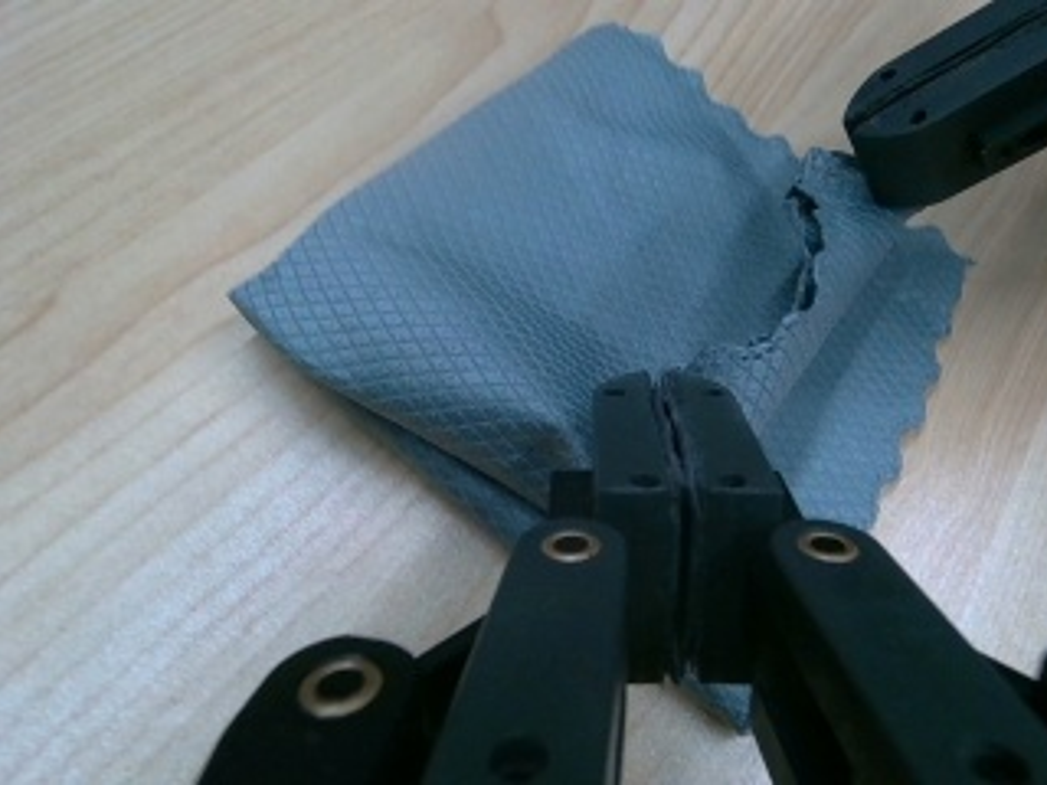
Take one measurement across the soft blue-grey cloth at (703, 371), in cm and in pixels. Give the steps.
Real span ~ 11.4 cm
Opposite edges: (429, 141), (875, 515)
Span in the image = sqrt((875 - 429)**2 + (515 - 141)**2) = 582 px
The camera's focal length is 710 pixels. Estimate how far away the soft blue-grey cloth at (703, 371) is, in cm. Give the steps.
Depth = focal length * real span / span in the image = 710 * 11.4 / 582 = 13.9 cm
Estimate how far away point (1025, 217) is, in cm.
18.5
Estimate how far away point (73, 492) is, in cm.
12.0
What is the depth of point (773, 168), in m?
0.172
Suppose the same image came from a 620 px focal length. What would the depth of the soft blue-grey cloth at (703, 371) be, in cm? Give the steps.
Depth = focal length * real span / span in the image = 620 * 11.4 / 582 = 12.1 cm
